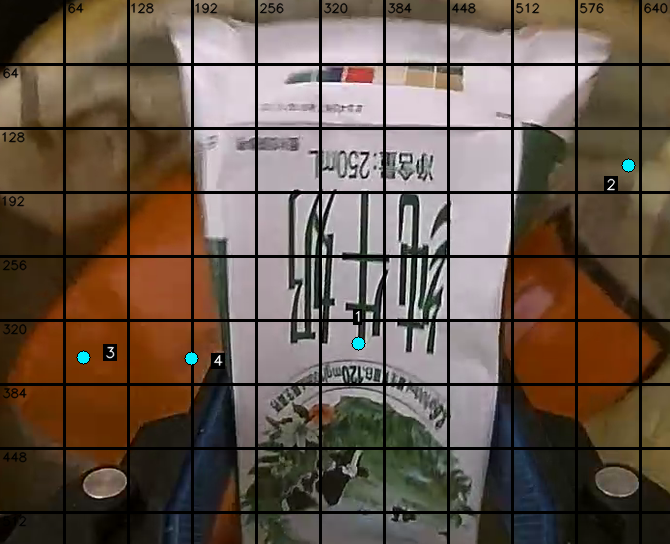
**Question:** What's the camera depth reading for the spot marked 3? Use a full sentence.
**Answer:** The range from the camera to the spot marked 3 is 0.138 metres.

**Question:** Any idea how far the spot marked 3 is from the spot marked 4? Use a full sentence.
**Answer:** From the spot marked 3 to the spot marked 4 it is 0.028 metres.

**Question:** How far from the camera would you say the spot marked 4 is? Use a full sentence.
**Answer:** Judging by eye, the spot marked 4 is 0.137 metres from the camera.

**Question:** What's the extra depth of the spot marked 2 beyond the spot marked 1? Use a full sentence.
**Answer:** How much farther the spot marked 2 is than the spot marked 1 from the camera: 0.033 metres.

